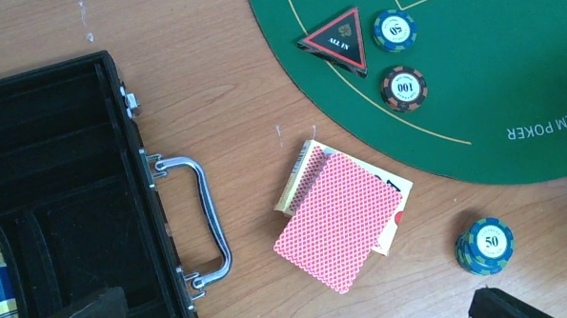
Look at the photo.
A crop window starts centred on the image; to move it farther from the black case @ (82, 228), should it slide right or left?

right

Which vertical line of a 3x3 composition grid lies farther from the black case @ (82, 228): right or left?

right

